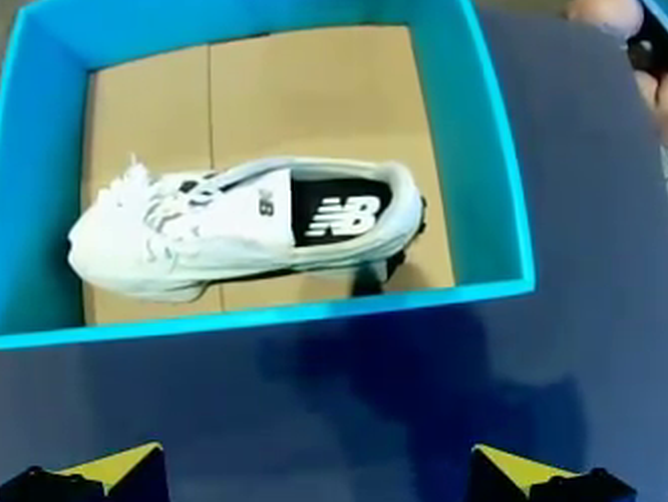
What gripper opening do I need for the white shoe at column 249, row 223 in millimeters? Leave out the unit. 79
